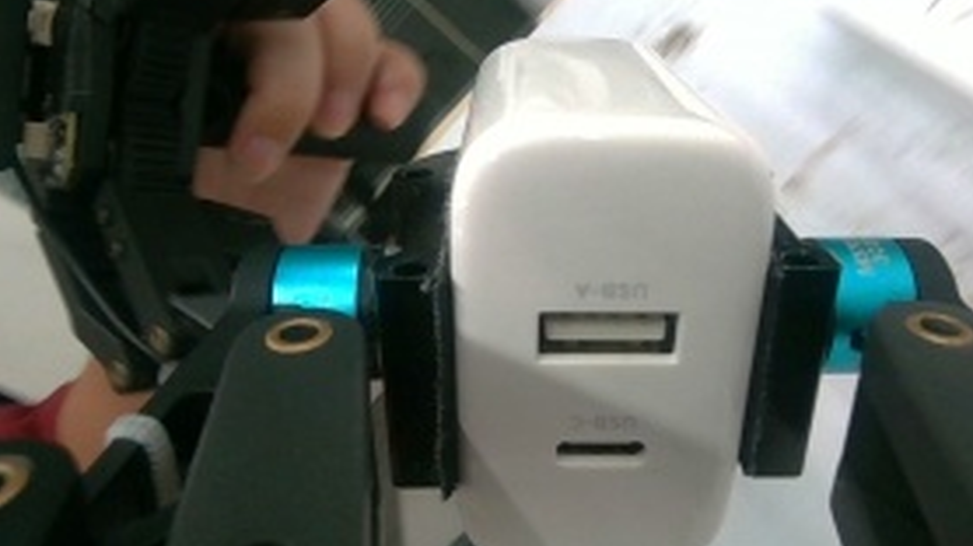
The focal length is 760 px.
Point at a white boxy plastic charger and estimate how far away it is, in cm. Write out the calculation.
Pixel: (610, 222)
Endpoints: (456, 304), (757, 304)
Span in the image = 757 − 456 = 301 px
Physical span ≈ 3.3 cm
Distance = focal length × physical span ÷ span in the image = 760 × 3.3 ÷ 301 = 8.3 cm
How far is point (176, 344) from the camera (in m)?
0.154
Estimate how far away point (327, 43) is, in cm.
19.6
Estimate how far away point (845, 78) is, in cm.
26.6
